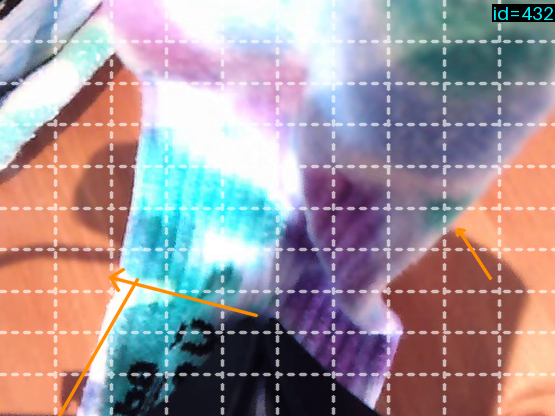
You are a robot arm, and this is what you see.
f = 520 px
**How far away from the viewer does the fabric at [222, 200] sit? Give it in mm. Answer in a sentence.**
The range from the camera to the fabric at [222, 200] is 113 millimetres.

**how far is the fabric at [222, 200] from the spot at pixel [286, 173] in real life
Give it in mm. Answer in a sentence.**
The estimated distance from the fabric at [222, 200] to the spot at pixel [286, 173] is 15 millimetres.

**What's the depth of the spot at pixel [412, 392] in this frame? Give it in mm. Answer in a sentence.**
From where the picture was taken, the spot at pixel [412, 392] is about 133 millimetres away.

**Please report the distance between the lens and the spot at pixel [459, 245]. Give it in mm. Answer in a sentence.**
Looking through the camera, the spot at pixel [459, 245] is about 143 millimetres away.

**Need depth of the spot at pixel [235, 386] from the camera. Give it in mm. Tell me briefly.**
The depth of the spot at pixel [235, 386] is 94 millimetres.

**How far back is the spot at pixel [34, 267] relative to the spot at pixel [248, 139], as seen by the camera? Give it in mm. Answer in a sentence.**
From the camera, the spot at pixel [34, 267] is more distant than the spot at pixel [248, 139] by 29 millimetres.

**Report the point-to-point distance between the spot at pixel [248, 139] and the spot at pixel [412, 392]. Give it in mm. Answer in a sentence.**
A straight line from the spot at pixel [248, 139] to the spot at pixel [412, 392] would be 76 millimetres long.

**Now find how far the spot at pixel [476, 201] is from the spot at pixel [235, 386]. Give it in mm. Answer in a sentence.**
The distance of the spot at pixel [235, 386] from the spot at pixel [476, 201] is about 87 millimetres.

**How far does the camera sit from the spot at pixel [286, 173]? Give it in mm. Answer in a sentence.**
The spot at pixel [286, 173] lies at roughly 116 millimetres from the camera.

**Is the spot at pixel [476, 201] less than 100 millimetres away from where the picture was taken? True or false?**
false

